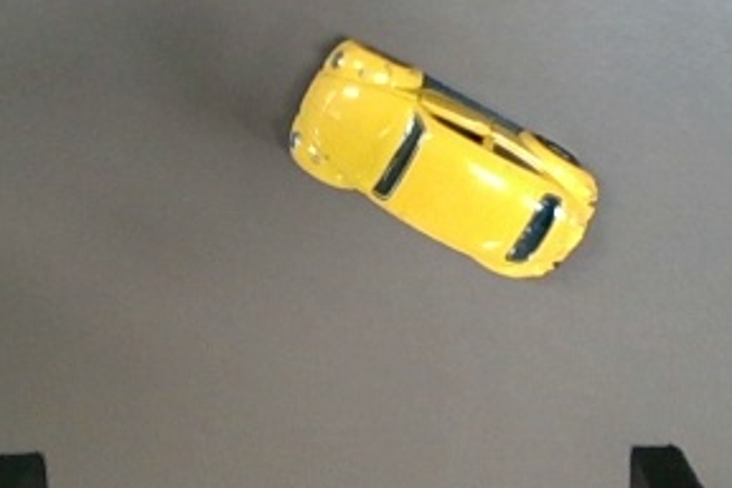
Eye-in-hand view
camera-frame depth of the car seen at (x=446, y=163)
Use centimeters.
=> 29.5 cm.
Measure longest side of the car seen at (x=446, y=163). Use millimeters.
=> 98 mm.
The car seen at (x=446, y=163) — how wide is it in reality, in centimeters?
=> 4.2 cm.
